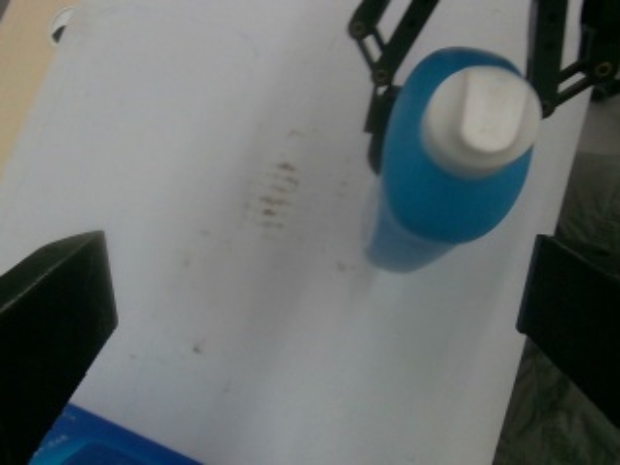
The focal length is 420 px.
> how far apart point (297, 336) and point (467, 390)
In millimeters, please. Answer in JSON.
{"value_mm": 145}
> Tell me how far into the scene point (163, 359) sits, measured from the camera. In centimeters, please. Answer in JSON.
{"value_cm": 35.1}
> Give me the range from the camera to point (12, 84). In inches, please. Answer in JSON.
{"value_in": 16.2}
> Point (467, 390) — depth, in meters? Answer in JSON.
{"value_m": 0.354}
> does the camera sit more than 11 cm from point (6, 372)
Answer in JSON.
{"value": false}
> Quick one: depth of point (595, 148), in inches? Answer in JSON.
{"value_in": 41.6}
